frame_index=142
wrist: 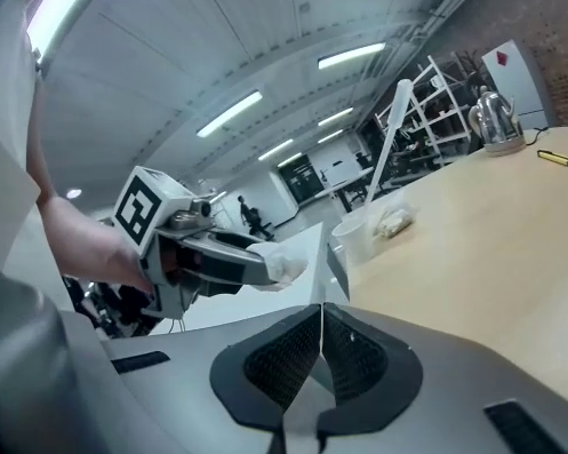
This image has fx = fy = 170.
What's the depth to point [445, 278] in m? The depth is 0.15 m.
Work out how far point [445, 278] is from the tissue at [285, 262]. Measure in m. Close to 0.20 m.
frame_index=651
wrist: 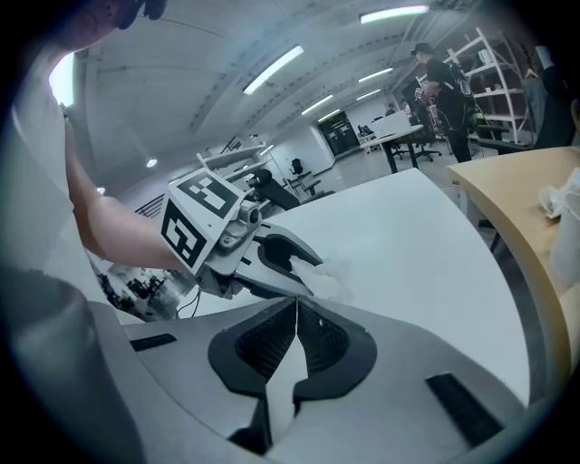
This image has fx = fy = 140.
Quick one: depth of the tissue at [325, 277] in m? Maybe 0.15 m.
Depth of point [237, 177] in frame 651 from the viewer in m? The depth is 2.68 m.
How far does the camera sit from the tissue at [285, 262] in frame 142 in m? The camera is 0.17 m from the tissue at [285, 262] in frame 142.
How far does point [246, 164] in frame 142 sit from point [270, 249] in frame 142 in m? Best guess: 5.62 m.
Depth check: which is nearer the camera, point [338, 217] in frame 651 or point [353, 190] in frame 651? Point [338, 217] in frame 651 is closer.
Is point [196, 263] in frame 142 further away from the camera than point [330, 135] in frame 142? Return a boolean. false
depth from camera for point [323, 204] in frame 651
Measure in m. That's 0.46 m.
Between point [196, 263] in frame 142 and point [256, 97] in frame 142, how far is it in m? 2.93 m
